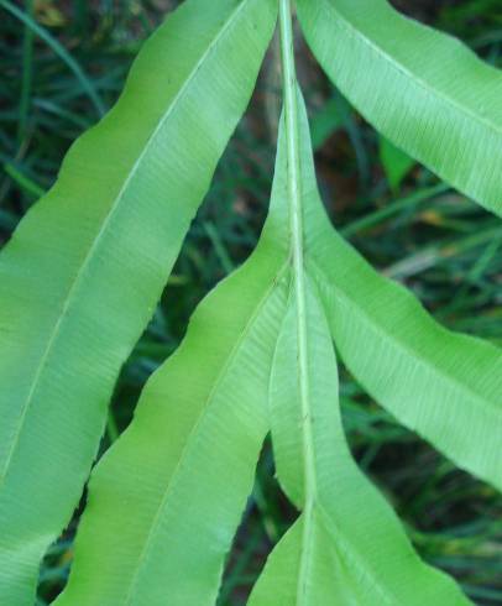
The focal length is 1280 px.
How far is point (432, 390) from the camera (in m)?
0.292
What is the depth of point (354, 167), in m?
0.462
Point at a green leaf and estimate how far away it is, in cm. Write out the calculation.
Pixel: (393, 162)
Opposite edges: (381, 135), (398, 188)
Size in pixels = sqrt((398 - 381)**2 + (188 - 135)**2) = 56 px
Physical size ~ 1.7 cm
Depth = focal length * physical size / size in pixels = 1280 * 1.7 / 56 = 38.9 cm
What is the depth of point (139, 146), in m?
0.293
